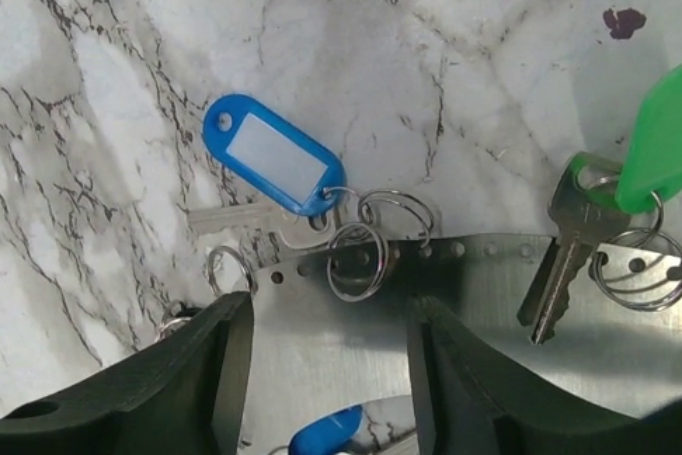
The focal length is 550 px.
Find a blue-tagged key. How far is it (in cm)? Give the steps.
Pixel: (254, 142)
Edges: (207, 111), (336, 199)
Size in the image = sqrt((336 - 207)^2 + (199 - 111)^2) = 156 px
Actual size: about 4.9 cm
Depth = focal length * actual size / size in the image = 550 * 4.9 / 156 = 17.3 cm
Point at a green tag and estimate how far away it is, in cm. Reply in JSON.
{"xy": [681, 113], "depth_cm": 11.8}
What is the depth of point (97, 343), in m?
0.213
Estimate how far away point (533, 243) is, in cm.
15.8
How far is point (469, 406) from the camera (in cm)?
7.8
